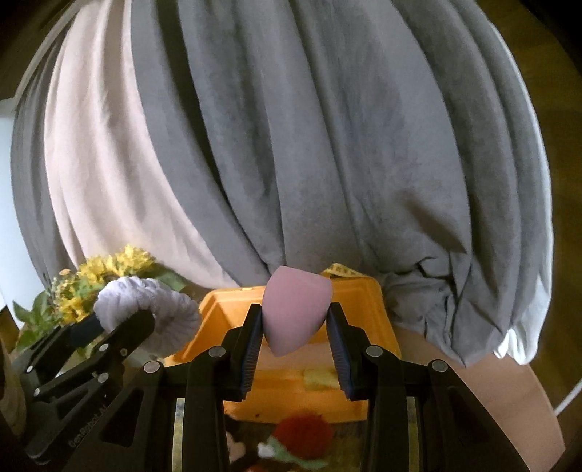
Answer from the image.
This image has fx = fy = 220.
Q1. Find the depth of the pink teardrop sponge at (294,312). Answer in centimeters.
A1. 10.4cm

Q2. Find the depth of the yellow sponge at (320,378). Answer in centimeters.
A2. 18.9cm

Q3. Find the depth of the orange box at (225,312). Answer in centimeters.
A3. 39.6cm

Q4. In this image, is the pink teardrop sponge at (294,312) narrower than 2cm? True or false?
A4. false

